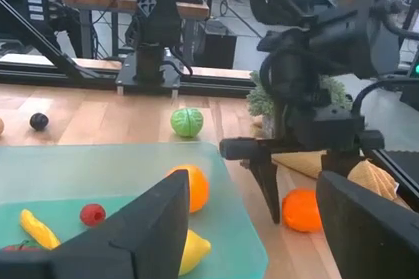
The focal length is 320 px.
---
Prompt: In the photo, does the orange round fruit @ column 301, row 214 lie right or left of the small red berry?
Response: right

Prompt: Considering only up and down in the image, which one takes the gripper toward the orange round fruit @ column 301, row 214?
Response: down

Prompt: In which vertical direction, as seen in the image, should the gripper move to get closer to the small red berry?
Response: down

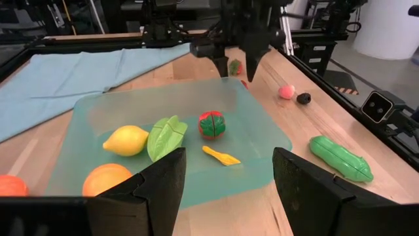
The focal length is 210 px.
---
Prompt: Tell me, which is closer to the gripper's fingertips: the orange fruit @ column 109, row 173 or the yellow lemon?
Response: the orange fruit

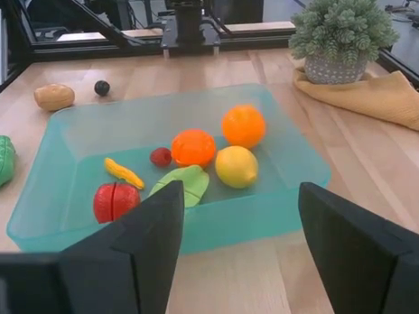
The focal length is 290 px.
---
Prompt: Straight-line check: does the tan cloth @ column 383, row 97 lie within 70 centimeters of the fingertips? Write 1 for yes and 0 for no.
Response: 1

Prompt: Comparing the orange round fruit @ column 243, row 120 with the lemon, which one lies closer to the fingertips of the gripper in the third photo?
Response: the lemon

